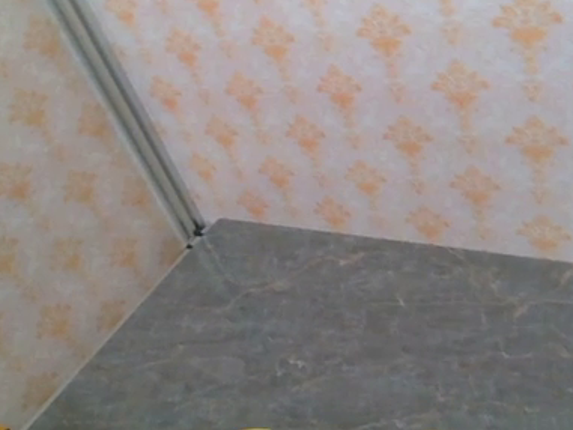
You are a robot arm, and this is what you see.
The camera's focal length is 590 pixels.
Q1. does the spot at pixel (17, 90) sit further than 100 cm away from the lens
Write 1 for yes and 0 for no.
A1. 0

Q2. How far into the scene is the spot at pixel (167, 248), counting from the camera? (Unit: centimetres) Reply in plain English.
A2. The spot at pixel (167, 248) appears at a camera distance of 98.8 cm.

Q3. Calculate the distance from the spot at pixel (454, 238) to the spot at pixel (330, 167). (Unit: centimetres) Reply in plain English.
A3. Measured point to point, the spot at pixel (454, 238) and the spot at pixel (330, 167) are 18.2 cm apart.

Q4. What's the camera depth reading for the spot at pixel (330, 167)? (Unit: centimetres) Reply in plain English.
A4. In this image, the depth of the spot at pixel (330, 167) is roughly 75.8 cm.

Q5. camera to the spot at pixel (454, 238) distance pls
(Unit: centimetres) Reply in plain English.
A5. Seen from the camera, the spot at pixel (454, 238) lies at a depth of 71.6 cm.

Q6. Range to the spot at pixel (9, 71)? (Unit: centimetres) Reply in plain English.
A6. The estimated depth of the spot at pixel (9, 71) from the camera is 76.6 cm.

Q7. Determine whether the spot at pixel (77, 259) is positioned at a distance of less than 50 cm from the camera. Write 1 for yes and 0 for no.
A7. 0

